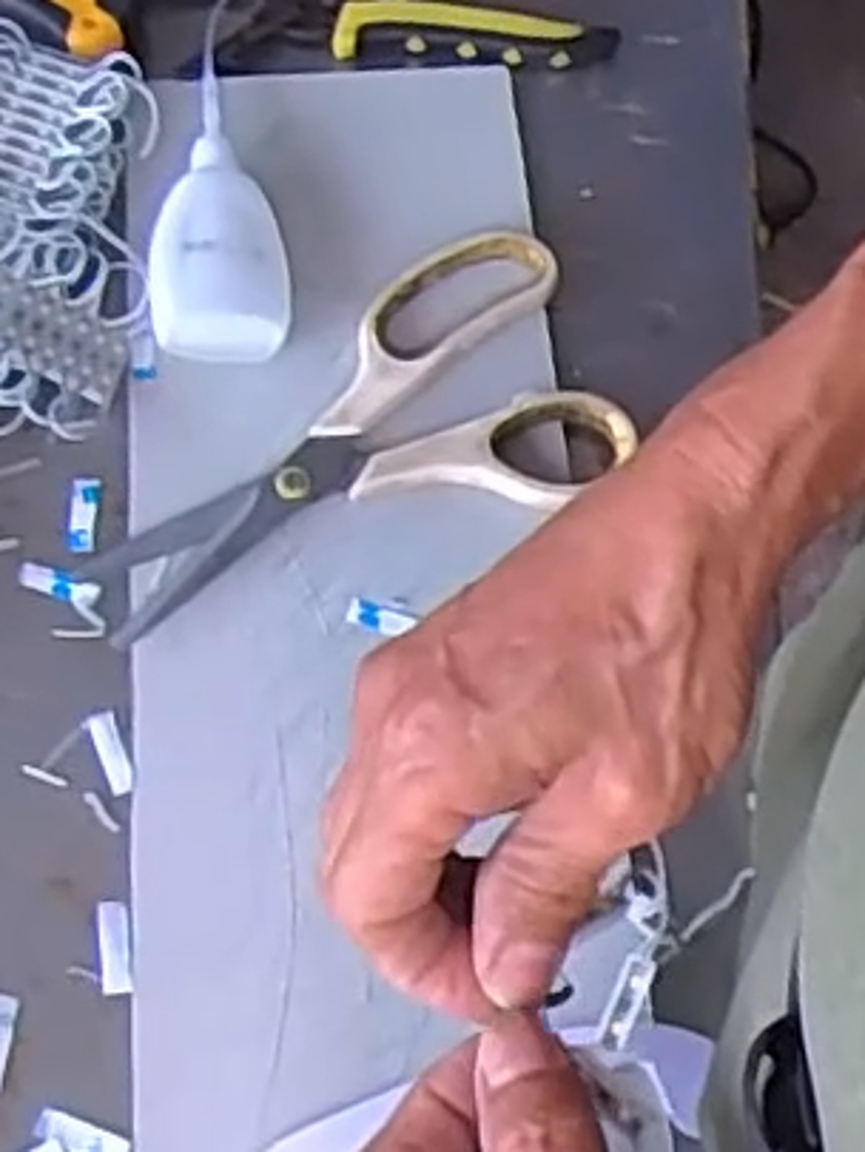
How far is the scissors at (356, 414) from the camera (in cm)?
50.9
